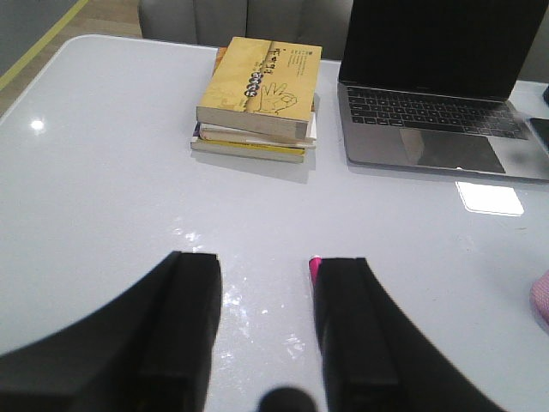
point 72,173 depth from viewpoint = 51.4 cm.
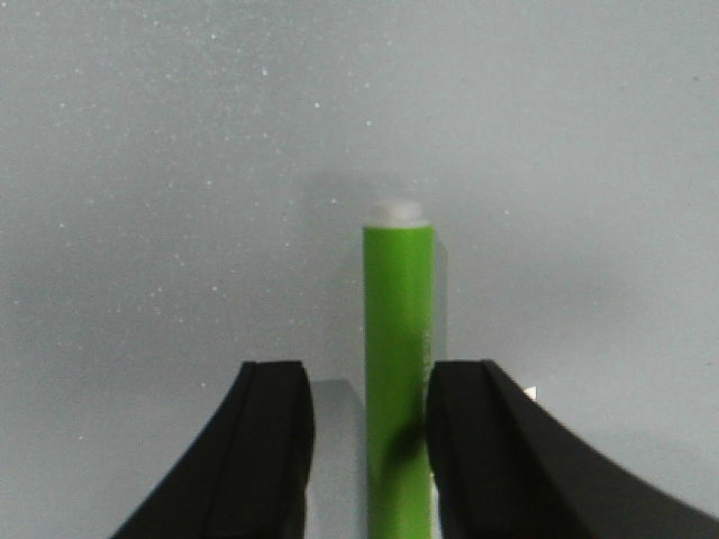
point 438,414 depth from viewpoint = 10.0 cm.
